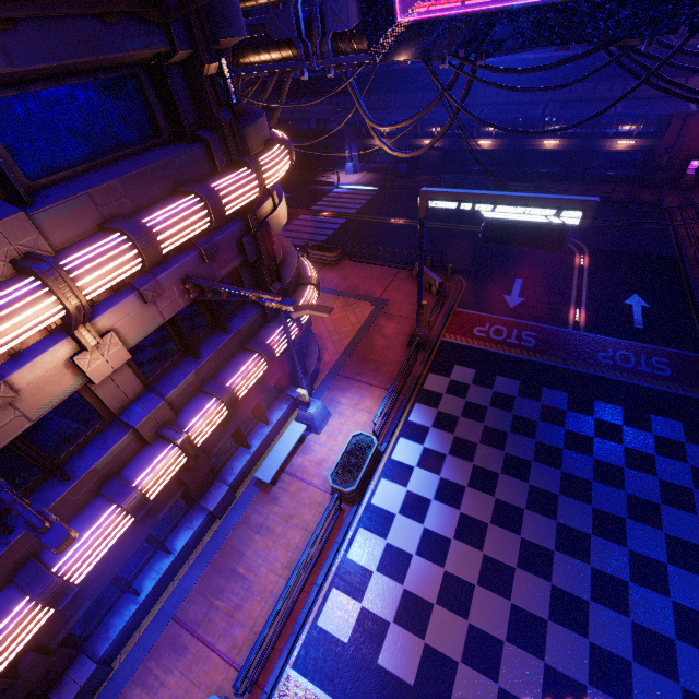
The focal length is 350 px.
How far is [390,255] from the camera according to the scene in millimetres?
21891

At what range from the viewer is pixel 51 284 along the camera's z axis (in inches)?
211

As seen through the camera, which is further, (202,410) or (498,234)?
(498,234)

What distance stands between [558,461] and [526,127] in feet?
93.6

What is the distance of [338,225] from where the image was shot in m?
28.5

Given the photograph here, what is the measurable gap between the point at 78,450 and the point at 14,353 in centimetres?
313

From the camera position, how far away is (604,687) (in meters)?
8.16

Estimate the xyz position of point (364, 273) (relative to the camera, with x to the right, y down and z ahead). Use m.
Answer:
(0.94, -4.84, 22.27)

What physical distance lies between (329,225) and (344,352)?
1551cm

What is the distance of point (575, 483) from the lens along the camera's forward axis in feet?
38.1

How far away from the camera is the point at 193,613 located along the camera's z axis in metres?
9.95

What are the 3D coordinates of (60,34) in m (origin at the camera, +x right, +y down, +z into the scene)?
(-4.50, -4.91, 5.44)

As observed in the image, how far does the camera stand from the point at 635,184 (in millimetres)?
25109

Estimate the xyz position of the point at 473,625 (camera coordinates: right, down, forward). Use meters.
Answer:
(3.28, 7.29, 9.24)

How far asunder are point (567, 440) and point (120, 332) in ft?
47.0

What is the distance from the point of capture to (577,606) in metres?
9.28

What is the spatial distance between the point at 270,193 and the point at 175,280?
14.9ft

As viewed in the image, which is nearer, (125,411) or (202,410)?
(125,411)

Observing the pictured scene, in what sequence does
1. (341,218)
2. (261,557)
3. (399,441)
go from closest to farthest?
(261,557) < (399,441) < (341,218)

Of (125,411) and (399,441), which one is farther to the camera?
(399,441)

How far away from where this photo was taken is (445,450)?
511 inches

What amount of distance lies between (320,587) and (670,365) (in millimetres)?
16250

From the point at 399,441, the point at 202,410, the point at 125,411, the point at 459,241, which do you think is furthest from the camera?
the point at 459,241
